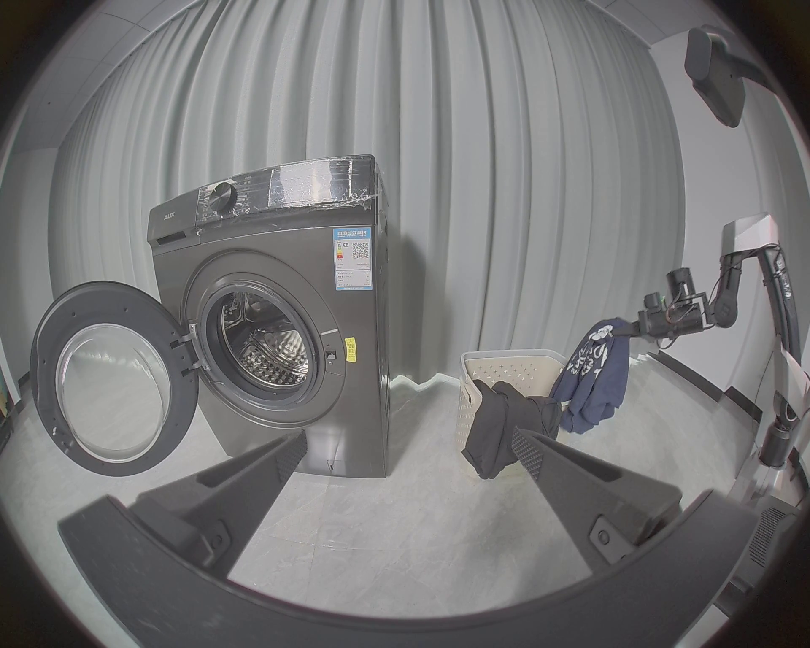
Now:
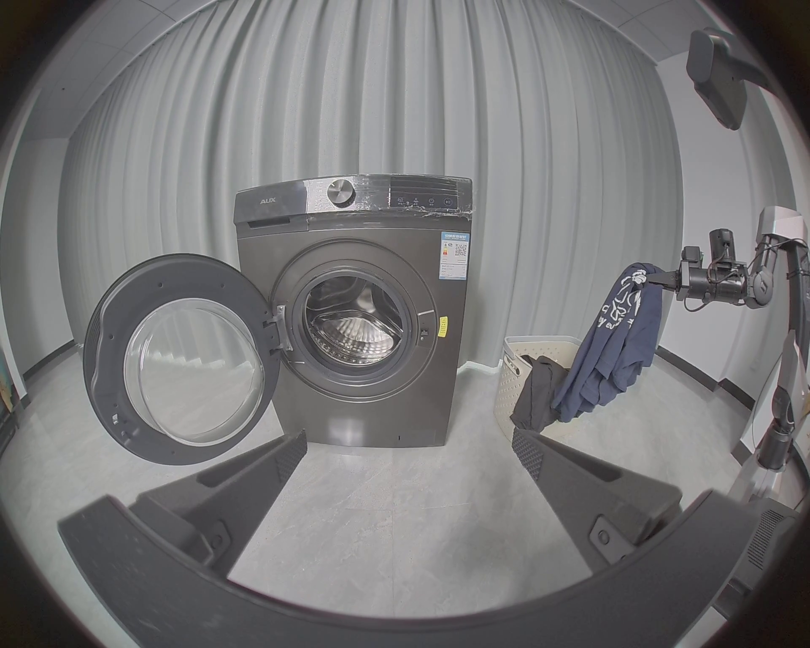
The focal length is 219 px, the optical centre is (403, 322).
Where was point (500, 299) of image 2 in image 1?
[469, 305]
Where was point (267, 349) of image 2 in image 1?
[179, 370]
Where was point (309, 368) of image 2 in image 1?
[228, 389]
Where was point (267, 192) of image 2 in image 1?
[170, 206]
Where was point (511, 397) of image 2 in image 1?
[465, 427]
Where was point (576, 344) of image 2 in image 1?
[558, 361]
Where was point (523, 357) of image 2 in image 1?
[475, 383]
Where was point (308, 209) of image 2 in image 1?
[196, 221]
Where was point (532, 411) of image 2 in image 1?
[482, 451]
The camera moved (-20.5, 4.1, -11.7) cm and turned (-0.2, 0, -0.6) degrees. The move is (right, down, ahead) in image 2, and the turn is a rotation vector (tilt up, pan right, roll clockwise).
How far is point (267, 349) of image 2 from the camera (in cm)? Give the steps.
Same point in image 1: (179, 370)
Lens distortion: too large to triangulate
Depth ≈ 49.9 cm
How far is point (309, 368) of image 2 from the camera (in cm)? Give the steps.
Same point in image 1: (228, 389)
Lens distortion: too large to triangulate
Depth ≈ 60.3 cm
